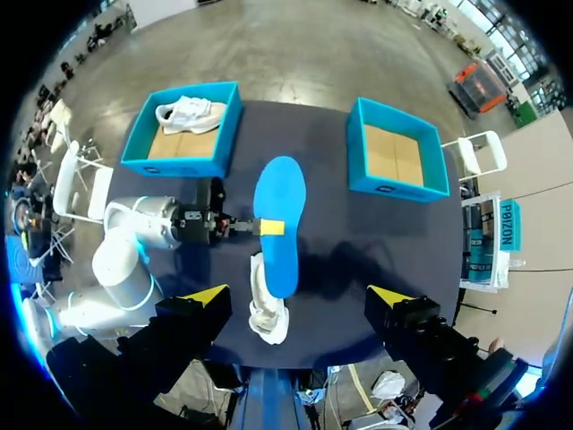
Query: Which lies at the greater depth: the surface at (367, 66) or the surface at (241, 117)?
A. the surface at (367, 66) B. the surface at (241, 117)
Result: A
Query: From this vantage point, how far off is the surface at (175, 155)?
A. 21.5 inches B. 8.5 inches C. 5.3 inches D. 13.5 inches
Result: A
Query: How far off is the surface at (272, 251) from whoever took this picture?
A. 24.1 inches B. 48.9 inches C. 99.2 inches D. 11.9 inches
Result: D
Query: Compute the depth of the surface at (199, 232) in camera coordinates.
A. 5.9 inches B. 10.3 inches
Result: B
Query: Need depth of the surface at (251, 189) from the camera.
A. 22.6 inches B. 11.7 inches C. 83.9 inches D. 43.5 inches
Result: A
